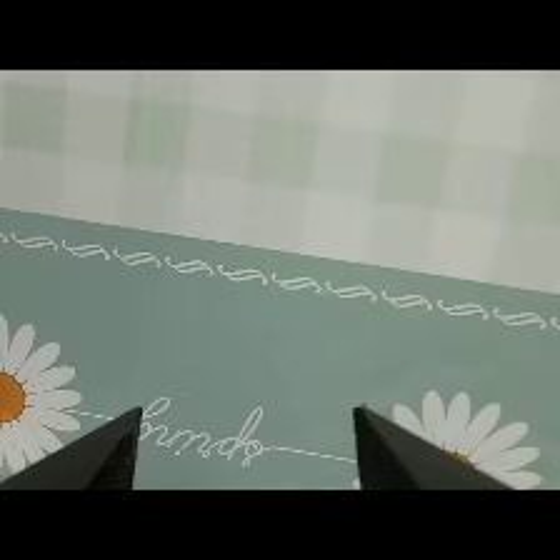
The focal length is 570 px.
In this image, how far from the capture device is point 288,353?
386mm

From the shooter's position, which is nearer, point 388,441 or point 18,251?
point 388,441

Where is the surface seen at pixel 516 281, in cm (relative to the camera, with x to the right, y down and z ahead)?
(17.2, -1.9, 36.1)

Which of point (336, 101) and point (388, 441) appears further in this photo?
point (336, 101)

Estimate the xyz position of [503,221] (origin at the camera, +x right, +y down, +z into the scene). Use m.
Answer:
(0.161, -0.056, 0.355)

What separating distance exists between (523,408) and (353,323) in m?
0.124

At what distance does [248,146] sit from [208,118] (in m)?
0.030

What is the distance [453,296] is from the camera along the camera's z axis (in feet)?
1.202

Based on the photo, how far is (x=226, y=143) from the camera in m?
0.362

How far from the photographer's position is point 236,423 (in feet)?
1.312

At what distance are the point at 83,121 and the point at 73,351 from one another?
6.09 inches

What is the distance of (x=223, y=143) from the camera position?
0.362 m

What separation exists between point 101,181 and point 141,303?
0.278ft

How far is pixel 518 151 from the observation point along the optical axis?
346 mm

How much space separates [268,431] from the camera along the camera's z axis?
398mm

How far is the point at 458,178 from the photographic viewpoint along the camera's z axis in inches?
13.86

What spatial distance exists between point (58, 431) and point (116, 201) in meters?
0.171

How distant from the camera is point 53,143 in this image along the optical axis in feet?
1.228

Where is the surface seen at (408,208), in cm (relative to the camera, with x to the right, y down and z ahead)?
(10.4, -6.5, 35.8)

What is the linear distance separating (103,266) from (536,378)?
294mm
